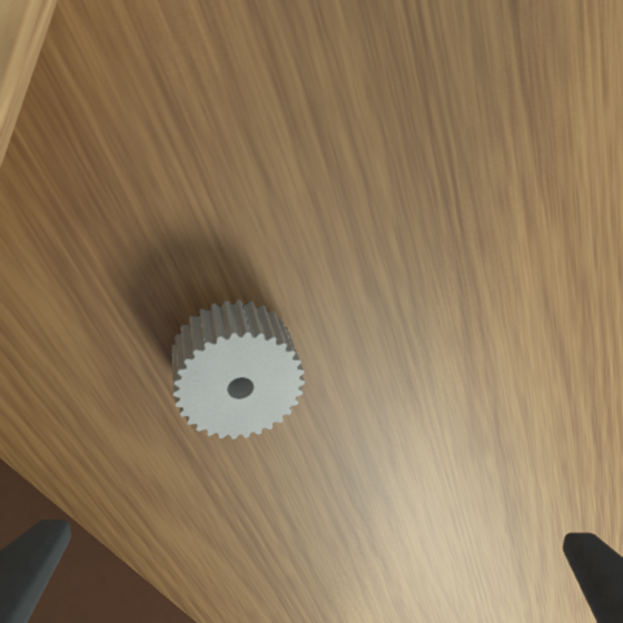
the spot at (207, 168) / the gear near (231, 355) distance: 5.0 cm
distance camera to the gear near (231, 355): 16.6 cm
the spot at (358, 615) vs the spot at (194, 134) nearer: the spot at (194, 134)
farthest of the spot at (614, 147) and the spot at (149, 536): the spot at (149, 536)
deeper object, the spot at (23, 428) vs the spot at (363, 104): the spot at (23, 428)
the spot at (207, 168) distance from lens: 15.8 cm
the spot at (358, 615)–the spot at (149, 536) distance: 11.0 cm
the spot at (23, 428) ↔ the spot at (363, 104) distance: 13.6 cm
